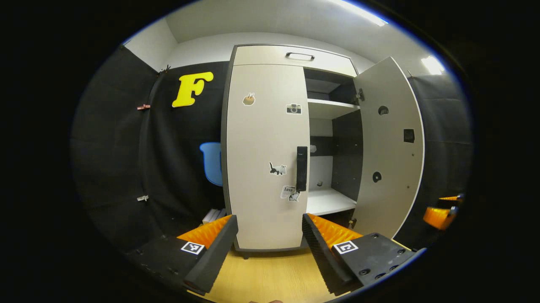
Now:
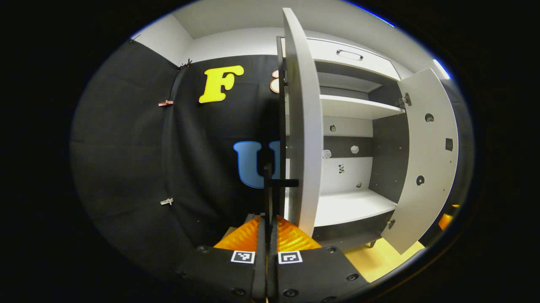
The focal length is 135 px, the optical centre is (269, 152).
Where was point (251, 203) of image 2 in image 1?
[215, 199]
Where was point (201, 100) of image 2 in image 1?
[173, 104]
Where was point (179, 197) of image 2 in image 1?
[153, 194]
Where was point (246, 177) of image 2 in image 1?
[211, 176]
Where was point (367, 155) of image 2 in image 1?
[327, 154]
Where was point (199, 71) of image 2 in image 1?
[175, 77]
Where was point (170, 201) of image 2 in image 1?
[146, 198]
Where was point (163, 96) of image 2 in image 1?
[142, 100]
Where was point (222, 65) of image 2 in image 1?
[195, 71]
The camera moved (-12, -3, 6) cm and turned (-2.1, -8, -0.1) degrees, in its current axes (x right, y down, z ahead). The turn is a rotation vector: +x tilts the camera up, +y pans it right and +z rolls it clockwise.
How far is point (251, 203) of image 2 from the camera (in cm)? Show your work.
In image 1: (215, 199)
Lens distortion: too large to triangulate
Depth by eye ~ 79.1 cm
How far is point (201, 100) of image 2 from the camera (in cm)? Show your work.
In image 1: (173, 104)
Lens distortion: too large to triangulate
Depth by eye ~ 71.1 cm
